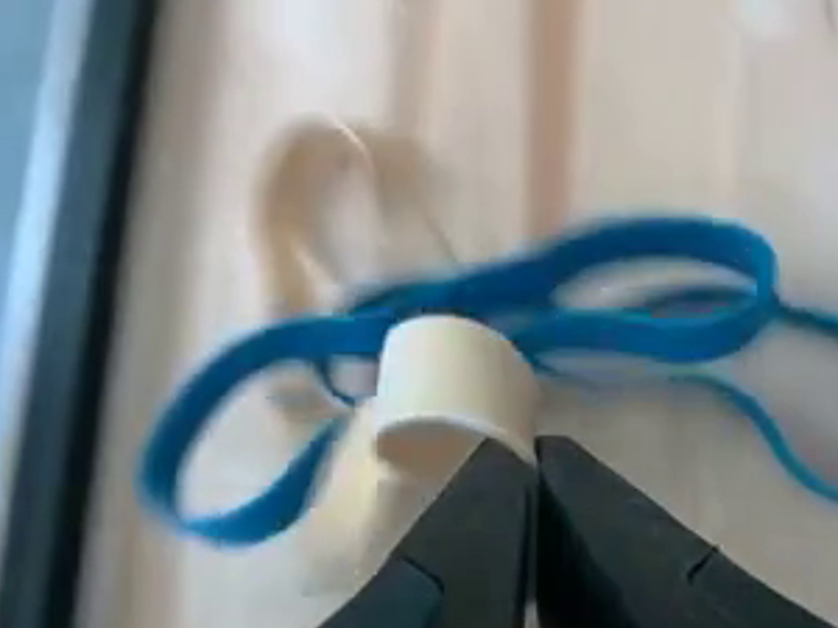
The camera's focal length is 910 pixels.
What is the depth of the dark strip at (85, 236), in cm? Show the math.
Actual size ≈ 2.0 cm
Opposite edges: (55, 232), (121, 241)
Size in pixels = √((121 - 55)² + (241 - 232)²) = 67 px
Depth = focal length × actual size / size in pixels = 910 × 2.0 / 67 = 27.2 cm
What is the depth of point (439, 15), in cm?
26.8
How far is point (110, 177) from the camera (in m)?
0.288
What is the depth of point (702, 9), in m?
0.242
